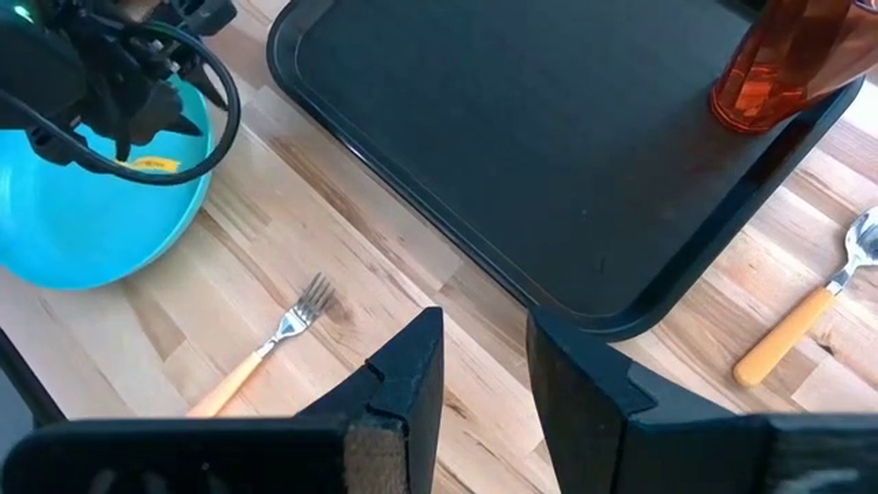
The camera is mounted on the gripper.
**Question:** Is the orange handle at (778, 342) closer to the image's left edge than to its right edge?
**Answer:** no

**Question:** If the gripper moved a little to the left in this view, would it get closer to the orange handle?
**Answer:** no

